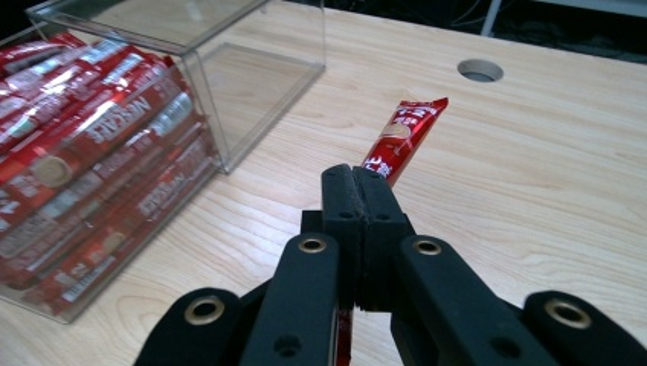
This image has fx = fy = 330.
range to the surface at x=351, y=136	31 centimeters
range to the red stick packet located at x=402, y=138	16 centimeters
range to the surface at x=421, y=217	25 centimeters
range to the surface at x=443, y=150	29 centimeters
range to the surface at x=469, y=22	167 centimeters
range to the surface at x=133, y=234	22 centimeters
